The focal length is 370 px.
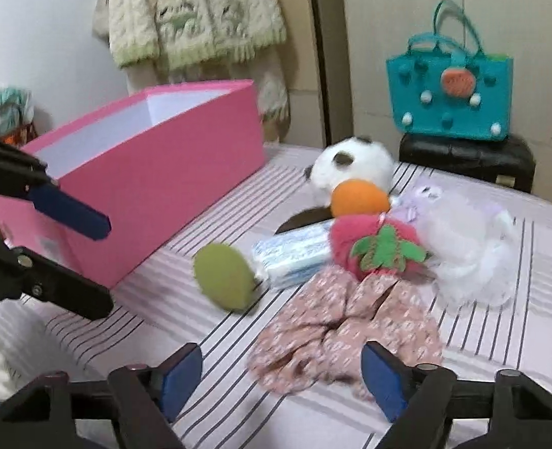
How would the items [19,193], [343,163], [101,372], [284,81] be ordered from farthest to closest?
[284,81]
[343,163]
[101,372]
[19,193]

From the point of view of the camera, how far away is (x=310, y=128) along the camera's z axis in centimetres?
141.7

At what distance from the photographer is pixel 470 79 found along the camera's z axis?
2.439 ft

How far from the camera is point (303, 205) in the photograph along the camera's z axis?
1.281 feet

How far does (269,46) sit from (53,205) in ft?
3.94

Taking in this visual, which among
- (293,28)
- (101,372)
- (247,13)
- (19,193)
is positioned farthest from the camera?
(293,28)

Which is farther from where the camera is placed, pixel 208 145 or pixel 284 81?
pixel 284 81

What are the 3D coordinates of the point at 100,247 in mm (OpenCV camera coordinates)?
(-145, 17, 290)

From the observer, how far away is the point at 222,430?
18.5 centimetres

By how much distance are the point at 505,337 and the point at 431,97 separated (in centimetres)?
76.7

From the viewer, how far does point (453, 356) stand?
20.8cm

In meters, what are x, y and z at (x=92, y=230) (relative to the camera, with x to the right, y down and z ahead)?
(-0.119, 0.001, 0.226)

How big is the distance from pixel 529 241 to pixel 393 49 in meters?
0.87

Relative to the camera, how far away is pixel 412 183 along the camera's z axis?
40.9 cm

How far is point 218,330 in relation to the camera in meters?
0.25

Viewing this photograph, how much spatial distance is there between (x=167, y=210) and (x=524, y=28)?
38.95 inches

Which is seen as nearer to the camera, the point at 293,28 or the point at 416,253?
the point at 416,253

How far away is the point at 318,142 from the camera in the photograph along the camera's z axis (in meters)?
1.43

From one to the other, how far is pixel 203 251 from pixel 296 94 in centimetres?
121.9

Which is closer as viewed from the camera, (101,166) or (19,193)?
(19,193)

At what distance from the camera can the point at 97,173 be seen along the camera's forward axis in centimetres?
27.5

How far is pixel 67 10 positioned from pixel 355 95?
1.22 meters

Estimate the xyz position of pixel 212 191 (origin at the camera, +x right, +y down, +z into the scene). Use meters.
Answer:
(-0.069, -0.036, 0.408)
